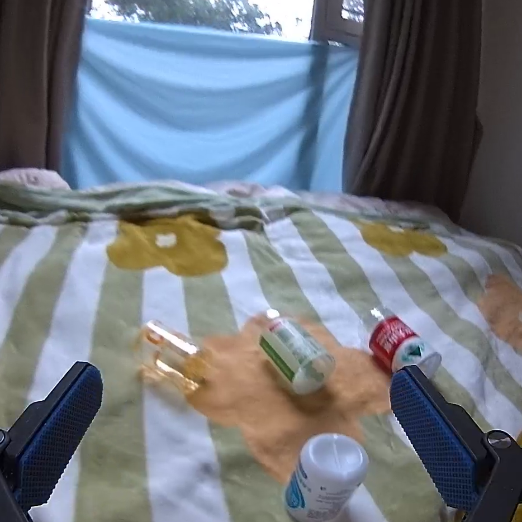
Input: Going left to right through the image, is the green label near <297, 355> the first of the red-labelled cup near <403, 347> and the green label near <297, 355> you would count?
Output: yes
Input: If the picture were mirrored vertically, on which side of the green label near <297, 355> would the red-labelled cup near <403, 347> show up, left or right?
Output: right
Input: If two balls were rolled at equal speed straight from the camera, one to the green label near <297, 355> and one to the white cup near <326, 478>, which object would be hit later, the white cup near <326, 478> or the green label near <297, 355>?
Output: the green label
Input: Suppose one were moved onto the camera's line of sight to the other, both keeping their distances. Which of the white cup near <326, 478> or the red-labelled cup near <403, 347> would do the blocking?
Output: the white cup
